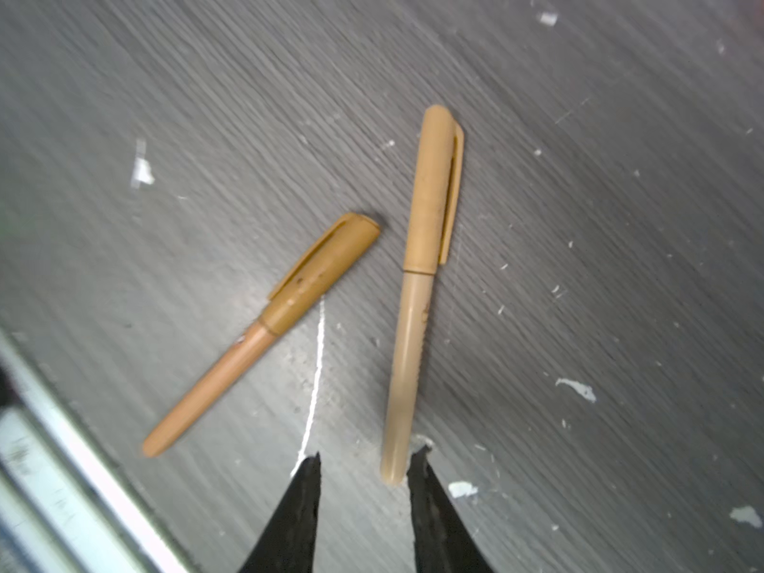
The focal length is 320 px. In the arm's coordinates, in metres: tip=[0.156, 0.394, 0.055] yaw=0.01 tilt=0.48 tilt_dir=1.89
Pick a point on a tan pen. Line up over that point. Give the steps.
Tan pen: pixel (436, 192)
Spot straight below the gripper: (380, 414)
Gap right in the picture ≈ 0.023 m
Gap up in the picture ≈ 0.085 m
Picture right, in the arm's axes = (cos(yaw), sin(yaw)) = (cos(0.01), sin(0.01)) = (1.000, 0.010)
Picture up, in the arm's axes = (-sin(yaw), cos(yaw)) = (-0.010, 1.000)
Move = gap right · picture right + gap up · picture up = 0.023 · (1.000, 0.010) + 0.085 · (-0.010, 1.000) = (0.022, 0.085) m
Target = tip + move = (0.156, 0.394) + (0.022, 0.085) = (0.178, 0.479) m
Length of the move = √(0.022² + 0.085²) = 0.088 m
Already lined up (within 0.02 m)? 0.088 ≥ 0.02, so no
